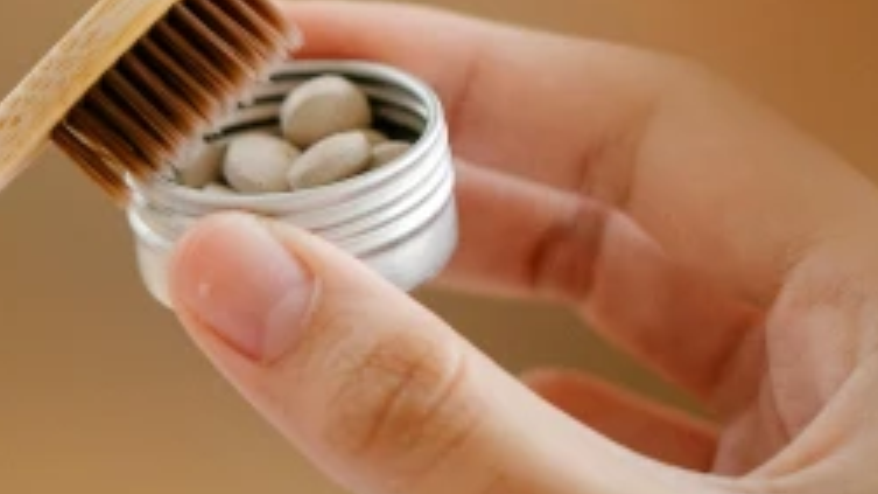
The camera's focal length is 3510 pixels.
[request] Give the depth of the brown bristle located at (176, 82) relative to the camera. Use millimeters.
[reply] 443
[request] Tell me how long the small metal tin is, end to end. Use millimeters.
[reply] 40
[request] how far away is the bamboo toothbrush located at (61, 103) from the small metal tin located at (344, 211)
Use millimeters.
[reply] 38
